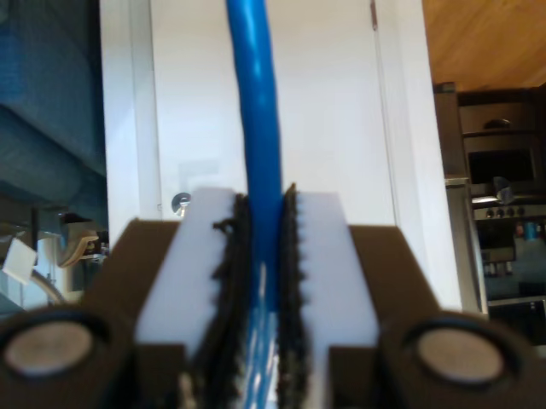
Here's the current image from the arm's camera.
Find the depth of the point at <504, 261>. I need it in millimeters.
3588 mm

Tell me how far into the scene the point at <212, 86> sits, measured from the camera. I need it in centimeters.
161.2 cm

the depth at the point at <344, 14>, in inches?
67.2 in

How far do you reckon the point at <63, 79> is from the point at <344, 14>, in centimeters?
91.9 cm

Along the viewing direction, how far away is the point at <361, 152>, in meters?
1.634 m

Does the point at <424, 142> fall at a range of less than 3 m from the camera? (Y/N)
Y

